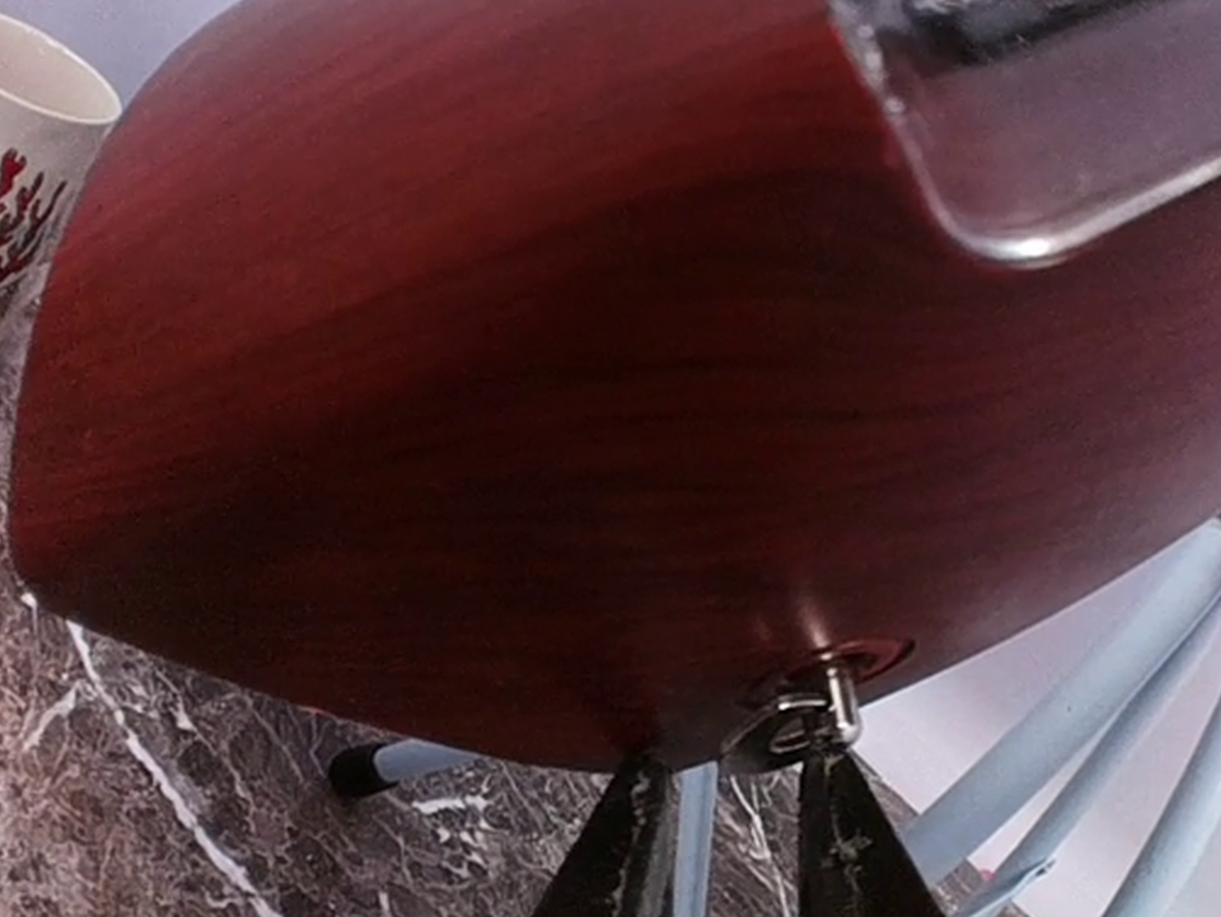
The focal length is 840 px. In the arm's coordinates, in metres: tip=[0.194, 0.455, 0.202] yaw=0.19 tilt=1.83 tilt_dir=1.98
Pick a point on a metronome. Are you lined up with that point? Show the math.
Metronome: pixel (514, 312)
Where the gripper would land if lowered straight down: (737, 786)
Offset right in the picture ≈ -0.045 m
Offset up in the picture ≈ -0.049 m, ignoring height (the point only appears above the landing spot because of the viewpoint)
Picture right, in the arm's axes = (cos(yaw), sin(yaw)) = (cos(0.19), sin(0.19)) = (0.982, 0.189)
Picture up, in the arm's axes = (-sin(yaw), cos(yaw)) = (-0.189, 0.982)
Move = offset right × picture right + offset up × picture up = -0.045 × (0.982, 0.189) + (-0.049) × (-0.189, 0.982) = (-0.035, -0.057) m
Target = tip + move = (0.194, 0.455) + (-0.035, -0.057) = (0.159, 0.398) m
Length of the move = √((-0.035)² + (-0.057)²) = 0.067 m
Lined up (within 0.02 m)? 0.067 ≥ 0.02, so no
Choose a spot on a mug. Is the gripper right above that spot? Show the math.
Mug: pixel (23, 142)
Where the gripper would land if lowered straight down: (737, 786)
Offset right in the picture ≈ -0.265 m
Offset up in the picture ≈ 0.127 m
Picture right, in the arm's axes = (cos(yaw), sin(yaw)) = (cos(0.19), sin(0.19)) = (0.982, 0.189)
Picture up, in the arm's axes = (-sin(yaw), cos(yaw)) = (-0.189, 0.982)
Move = offset right × picture right + offset up × picture up = -0.265 × (0.982, 0.189) + 0.127 × (-0.189, 0.982) = (-0.284, 0.075) m
Target = tip + move = (0.194, 0.455) + (-0.284, 0.075) = (-0.090, 0.530) m
Length of the move = √((-0.284)² + 0.075²) = 0.294 m
Lined up (within 0.02 m)? 0.294 ≥ 0.02, so no
